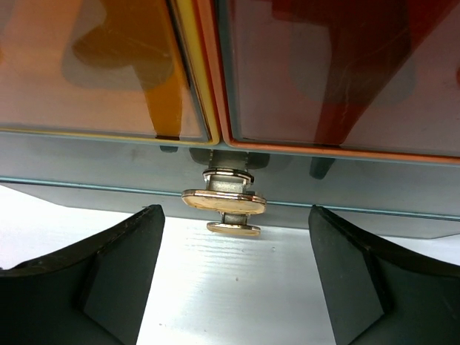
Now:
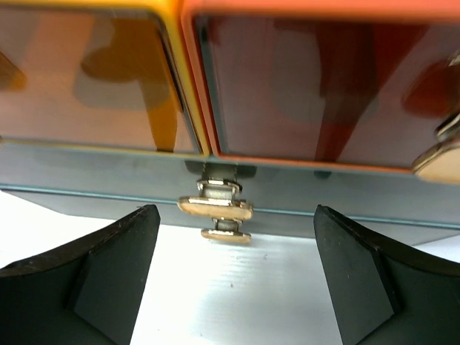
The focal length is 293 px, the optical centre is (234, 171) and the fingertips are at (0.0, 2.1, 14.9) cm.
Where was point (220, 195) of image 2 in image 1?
[229, 188]
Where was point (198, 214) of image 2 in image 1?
[205, 207]
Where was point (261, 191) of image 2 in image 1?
[274, 181]
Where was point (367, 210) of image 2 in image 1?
[388, 202]
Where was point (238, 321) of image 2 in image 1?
[243, 316]
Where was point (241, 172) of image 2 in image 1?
[252, 161]
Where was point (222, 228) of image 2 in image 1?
[229, 221]
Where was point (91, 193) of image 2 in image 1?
[88, 184]
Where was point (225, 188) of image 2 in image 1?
[235, 180]
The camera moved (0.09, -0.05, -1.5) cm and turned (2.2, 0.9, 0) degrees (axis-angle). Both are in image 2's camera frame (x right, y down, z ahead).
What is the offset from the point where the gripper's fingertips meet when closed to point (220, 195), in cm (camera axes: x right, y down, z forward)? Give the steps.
In image 1: (229, 188)
Lens distortion: small
With the camera's turn undone = (229, 188) rotated by (-2.2, -0.9, 0) degrees = (224, 199)
Disparity in x = 224 - 220 = 4 px, too small to triangulate
Depth by eye: about 14.8 cm
Right of the camera = (x - centre x) * depth / focal length = (220 - 234) * 14.8 / 293 = -0.7 cm
Down from the camera = (y - centre y) * depth / focal length = (195 - 171) * 14.8 / 293 = 1.2 cm
Offset = (right, down, depth) - fingertips = (-0.7, 1.2, 14.8) - (0.0, 2.1, 14.9) = (-0.7, -0.9, -0.1) cm
Between the fingers? maybe
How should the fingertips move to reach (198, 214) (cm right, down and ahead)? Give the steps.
In image 1: (205, 207)
Lens distortion: small
With the camera's turn undone = (205, 207) rotated by (-2.2, -0.9, 0) degrees = (200, 219)
Disparity in y = 219 - 214 = 5 px, too small to triangulate
Depth by eye: about 15.6 cm
Right of the camera = (x - centre x) * depth / focal length = (198 - 234) * 15.6 / 293 = -1.9 cm
Down from the camera = (y - centre y) * depth / focal length = (214 - 171) * 15.6 / 293 = 2.3 cm
Offset = (right, down, depth) - fingertips = (-1.9, 2.3, 15.6) - (0.0, 2.1, 14.9) = (-1.9, 0.2, 0.7) cm
Between the fingers? yes
